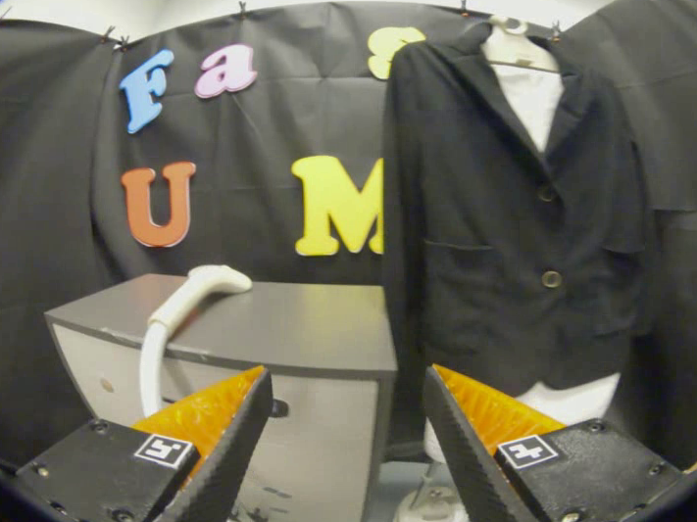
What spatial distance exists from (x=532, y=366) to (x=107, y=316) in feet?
1.91

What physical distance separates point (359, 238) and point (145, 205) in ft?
2.27

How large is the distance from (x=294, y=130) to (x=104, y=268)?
838 millimetres

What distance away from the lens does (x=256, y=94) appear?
0.78m

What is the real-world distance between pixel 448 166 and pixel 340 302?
10.77 inches

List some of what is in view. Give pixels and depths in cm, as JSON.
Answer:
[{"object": "jacket", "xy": [514, 214], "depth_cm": 34.5}, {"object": "cabinet", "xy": [269, 352], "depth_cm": 31.3}]

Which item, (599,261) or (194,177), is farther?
(194,177)

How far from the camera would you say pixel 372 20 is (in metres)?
0.72

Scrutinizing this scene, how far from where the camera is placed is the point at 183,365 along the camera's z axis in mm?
303

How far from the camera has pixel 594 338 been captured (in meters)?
0.33

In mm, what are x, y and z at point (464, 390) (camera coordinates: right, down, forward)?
(49, 64, 118)

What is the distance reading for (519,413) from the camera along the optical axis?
92mm

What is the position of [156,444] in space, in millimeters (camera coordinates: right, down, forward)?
(-58, 63, 64)

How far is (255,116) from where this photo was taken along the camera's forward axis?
0.80m

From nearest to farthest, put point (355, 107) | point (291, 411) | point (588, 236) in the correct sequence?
1. point (291, 411)
2. point (588, 236)
3. point (355, 107)

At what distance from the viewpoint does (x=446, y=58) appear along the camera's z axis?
0.34 meters

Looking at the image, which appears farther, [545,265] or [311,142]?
[311,142]

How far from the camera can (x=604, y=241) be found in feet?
1.07
